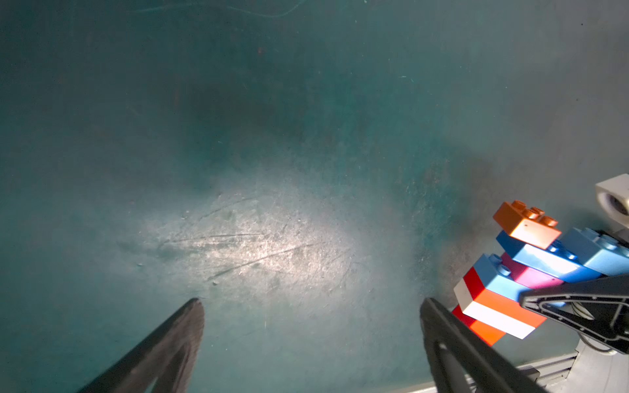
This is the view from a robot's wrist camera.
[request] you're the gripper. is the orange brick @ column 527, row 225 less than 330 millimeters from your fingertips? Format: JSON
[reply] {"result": true}
